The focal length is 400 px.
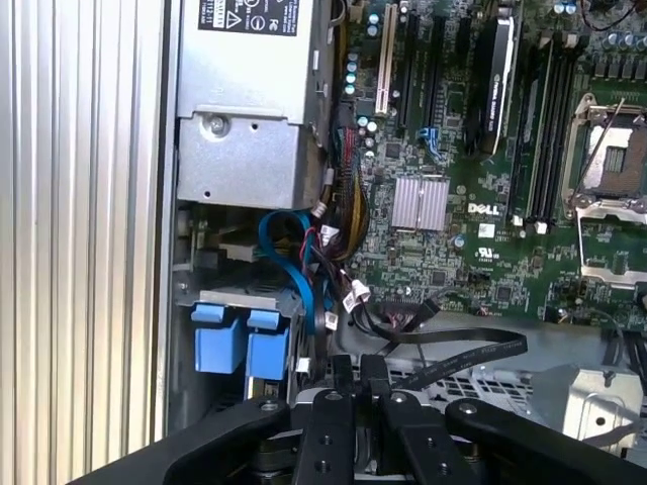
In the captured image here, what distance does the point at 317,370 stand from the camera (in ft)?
0.892

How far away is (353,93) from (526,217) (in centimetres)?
17.0

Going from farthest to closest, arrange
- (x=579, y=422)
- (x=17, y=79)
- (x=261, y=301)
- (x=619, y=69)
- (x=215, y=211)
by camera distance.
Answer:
1. (x=17, y=79)
2. (x=619, y=69)
3. (x=579, y=422)
4. (x=215, y=211)
5. (x=261, y=301)

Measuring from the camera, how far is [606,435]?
0.240m

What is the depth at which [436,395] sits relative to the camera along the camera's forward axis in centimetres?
32.3

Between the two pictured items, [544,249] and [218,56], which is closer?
[218,56]

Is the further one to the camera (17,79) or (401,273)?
(17,79)

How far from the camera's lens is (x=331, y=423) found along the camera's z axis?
9.7cm

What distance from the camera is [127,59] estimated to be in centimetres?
36.9

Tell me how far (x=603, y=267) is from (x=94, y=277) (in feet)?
1.545

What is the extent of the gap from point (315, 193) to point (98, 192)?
0.747 feet

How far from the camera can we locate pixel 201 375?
11.20 inches

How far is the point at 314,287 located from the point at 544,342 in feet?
0.758

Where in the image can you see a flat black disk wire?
(464, 354)

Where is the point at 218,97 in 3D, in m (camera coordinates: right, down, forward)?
(-0.053, -0.075, 0.201)

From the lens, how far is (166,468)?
0.081m

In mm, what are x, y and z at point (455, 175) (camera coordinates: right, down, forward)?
(110, -60, 336)

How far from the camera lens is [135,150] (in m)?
0.380
